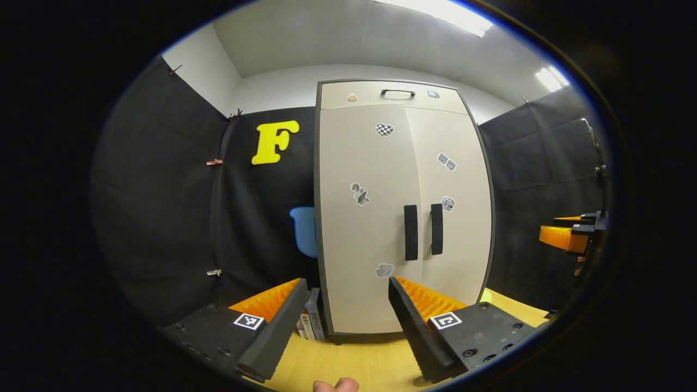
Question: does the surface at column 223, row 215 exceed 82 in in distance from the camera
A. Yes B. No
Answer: B

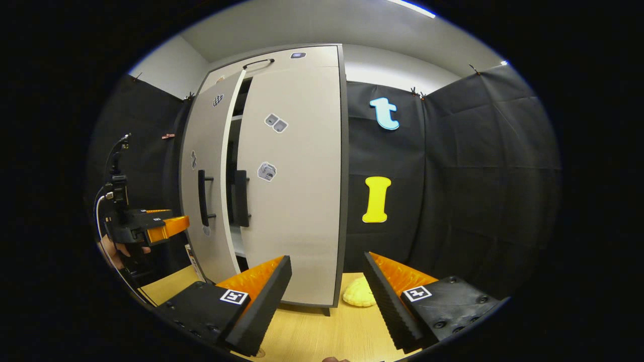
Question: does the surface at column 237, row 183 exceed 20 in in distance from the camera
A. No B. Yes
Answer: A

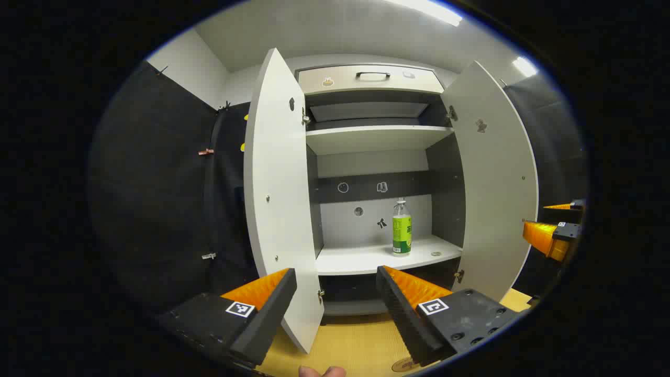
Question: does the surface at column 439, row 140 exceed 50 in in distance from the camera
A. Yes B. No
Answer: B

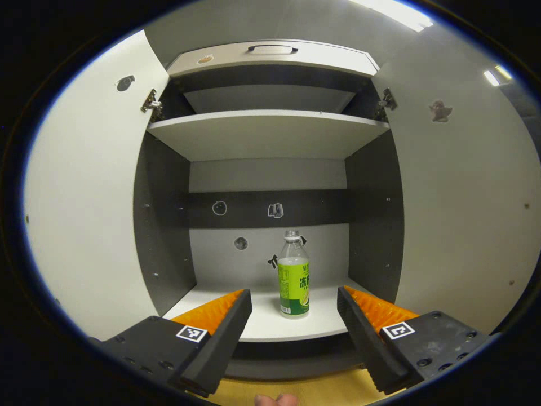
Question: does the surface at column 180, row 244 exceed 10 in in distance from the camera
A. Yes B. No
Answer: A

